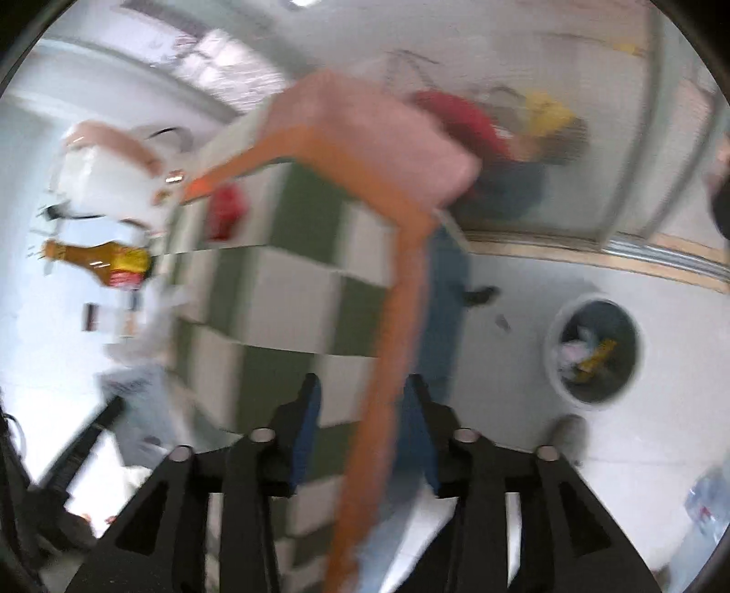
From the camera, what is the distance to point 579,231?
61.8 cm

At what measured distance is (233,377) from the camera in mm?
195

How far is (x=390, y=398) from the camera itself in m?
0.335

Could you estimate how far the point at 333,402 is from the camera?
0.267 m

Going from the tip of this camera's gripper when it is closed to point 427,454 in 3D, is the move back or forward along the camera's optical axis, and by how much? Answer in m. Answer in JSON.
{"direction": "back", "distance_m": 0.052}

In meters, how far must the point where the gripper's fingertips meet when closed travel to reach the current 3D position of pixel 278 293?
0.114

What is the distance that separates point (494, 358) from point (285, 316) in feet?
2.442

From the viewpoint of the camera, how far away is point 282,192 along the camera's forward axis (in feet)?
0.665

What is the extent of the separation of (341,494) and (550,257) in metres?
0.854

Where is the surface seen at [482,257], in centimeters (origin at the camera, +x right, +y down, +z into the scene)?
(39.3, -16.8, 85.2)

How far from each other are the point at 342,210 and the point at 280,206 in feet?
0.212

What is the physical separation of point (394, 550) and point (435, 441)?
40.98 inches

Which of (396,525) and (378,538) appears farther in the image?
(396,525)

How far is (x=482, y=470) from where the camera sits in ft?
0.198

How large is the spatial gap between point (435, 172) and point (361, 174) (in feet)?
0.381

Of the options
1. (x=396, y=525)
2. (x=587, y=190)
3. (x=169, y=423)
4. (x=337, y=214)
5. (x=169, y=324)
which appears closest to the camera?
(x=169, y=423)

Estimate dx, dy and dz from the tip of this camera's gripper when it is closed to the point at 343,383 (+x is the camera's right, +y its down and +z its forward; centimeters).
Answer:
(-1.9, 3.8, 14.7)

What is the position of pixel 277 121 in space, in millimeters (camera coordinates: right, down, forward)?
(-84, -188, 228)

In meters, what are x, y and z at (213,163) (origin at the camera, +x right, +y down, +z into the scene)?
(-0.195, -0.192, 0.299)

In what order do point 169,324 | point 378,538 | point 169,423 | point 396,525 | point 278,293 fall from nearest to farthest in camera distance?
point 169,423
point 278,293
point 169,324
point 378,538
point 396,525

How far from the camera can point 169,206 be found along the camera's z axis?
0.343 m

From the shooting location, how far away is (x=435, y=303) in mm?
574

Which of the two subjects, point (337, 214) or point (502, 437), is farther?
point (502, 437)

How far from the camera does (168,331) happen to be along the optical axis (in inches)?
11.07

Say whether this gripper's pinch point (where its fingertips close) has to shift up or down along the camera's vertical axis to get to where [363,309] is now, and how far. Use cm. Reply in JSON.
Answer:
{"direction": "up", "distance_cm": 3.7}

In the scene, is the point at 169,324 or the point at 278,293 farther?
the point at 169,324

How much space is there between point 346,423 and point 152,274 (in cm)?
39.1
